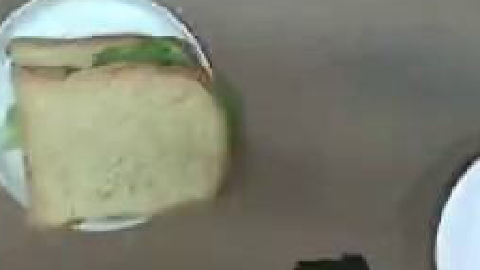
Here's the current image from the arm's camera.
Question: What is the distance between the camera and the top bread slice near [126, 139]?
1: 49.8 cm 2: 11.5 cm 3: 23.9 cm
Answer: 1

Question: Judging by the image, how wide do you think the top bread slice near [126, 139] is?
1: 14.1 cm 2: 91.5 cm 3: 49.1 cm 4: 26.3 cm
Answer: 1

